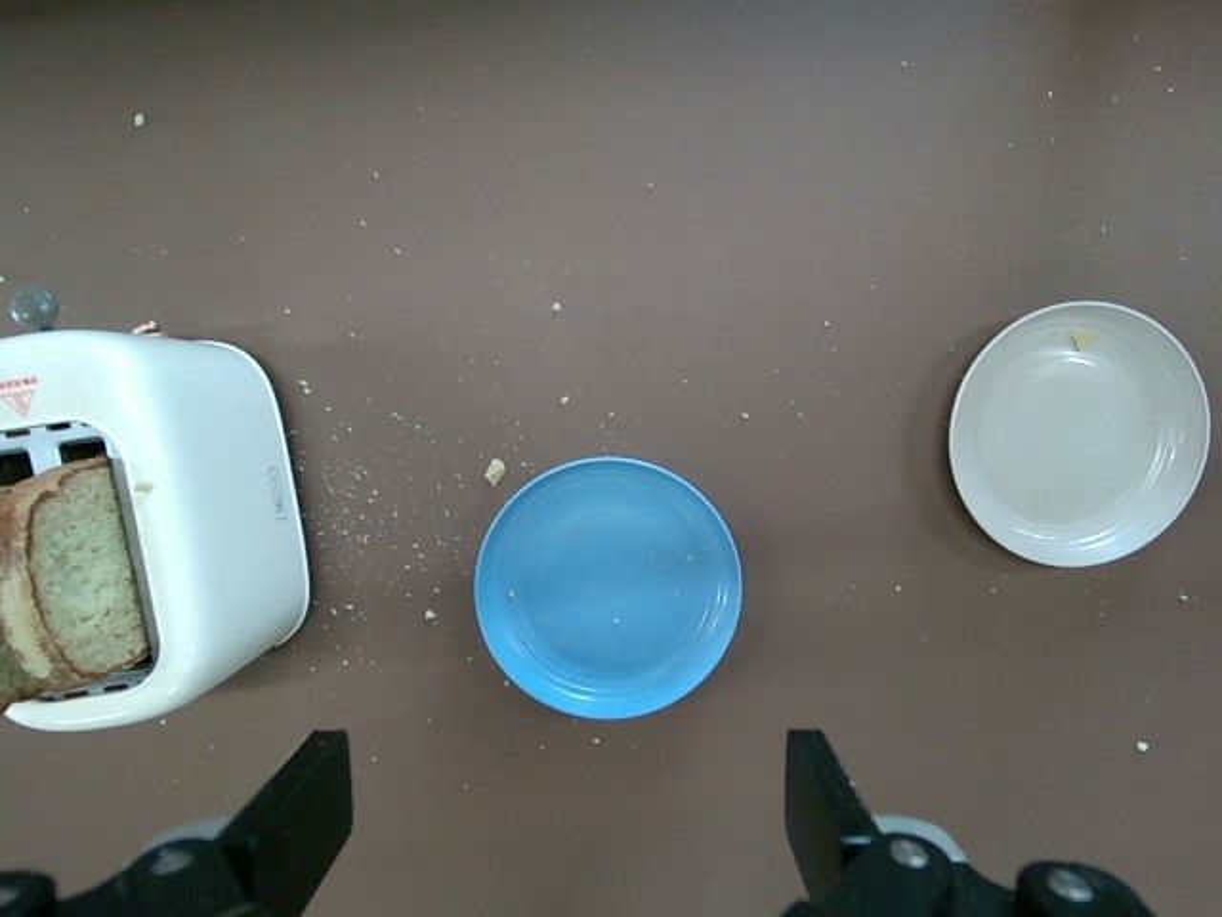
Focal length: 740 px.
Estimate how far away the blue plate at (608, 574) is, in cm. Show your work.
Real span ≈ 19.7 cm
Edges: (476, 588), (741, 588)
Apparent span = 741 − 476 = 265 px
Depth = focal length × real span / apparent span = 740 × 19.7 / 265 = 55.0 cm
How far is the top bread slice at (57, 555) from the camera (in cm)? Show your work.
Real span ≈ 10.3 cm
Edges: (40, 475), (86, 682)
Apparent span = √((86 − 40)² + (682 − 475)²) = 212 px
Depth = focal length × real span / apparent span = 740 × 10.3 / 212 = 36.0 cm
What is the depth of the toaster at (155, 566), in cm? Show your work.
Real span ≈ 21.5 cm
Edges: (150, 336), (159, 714)
Apparent span = √((159 − 150)² + (714 − 336)²) = 378 px
Depth = focal length × real span / apparent span = 740 × 21.5 / 378 = 42.1 cm
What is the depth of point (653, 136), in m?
0.543
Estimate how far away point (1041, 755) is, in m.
0.590
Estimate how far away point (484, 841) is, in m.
0.585
